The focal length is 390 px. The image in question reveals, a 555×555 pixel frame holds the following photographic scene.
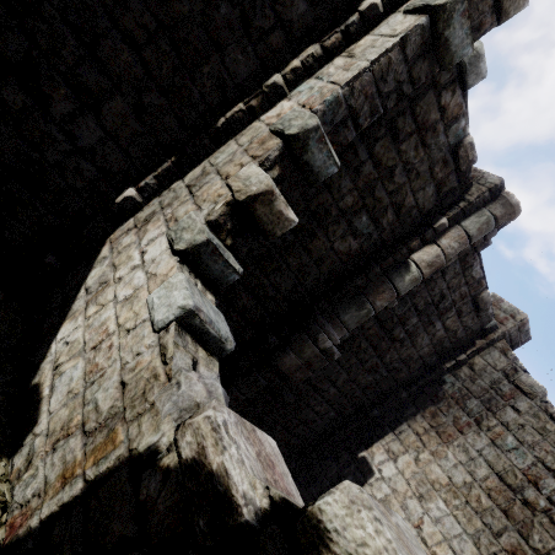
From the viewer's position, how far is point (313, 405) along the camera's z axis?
10817 millimetres

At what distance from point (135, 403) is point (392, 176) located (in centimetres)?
656

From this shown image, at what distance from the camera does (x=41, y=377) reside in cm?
425

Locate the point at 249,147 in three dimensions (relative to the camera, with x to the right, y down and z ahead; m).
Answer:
(-0.40, -1.72, 5.58)

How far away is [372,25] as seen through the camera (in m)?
6.19

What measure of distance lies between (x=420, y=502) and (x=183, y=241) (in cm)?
933

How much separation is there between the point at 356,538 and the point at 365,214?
698 centimetres

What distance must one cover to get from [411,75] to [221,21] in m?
2.67

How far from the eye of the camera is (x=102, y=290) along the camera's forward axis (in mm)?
4928

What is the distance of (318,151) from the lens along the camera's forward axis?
5.35m

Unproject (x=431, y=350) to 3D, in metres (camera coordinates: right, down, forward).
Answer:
(4.36, 2.15, 11.42)

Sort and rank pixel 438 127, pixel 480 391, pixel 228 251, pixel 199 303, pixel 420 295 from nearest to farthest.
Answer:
1. pixel 199 303
2. pixel 228 251
3. pixel 438 127
4. pixel 420 295
5. pixel 480 391

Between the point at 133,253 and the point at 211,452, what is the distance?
11.3 ft

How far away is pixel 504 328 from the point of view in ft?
38.4

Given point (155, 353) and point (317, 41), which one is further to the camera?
point (317, 41)

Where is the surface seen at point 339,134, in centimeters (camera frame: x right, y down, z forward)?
(82, -192, 577)

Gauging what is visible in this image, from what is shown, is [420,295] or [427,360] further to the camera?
[427,360]

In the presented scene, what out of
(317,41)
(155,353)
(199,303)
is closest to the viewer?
(155,353)

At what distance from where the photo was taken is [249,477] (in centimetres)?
228

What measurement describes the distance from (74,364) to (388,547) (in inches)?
143

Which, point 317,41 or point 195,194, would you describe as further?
point 317,41

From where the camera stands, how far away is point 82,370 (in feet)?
12.9

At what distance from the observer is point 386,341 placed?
10.5 m
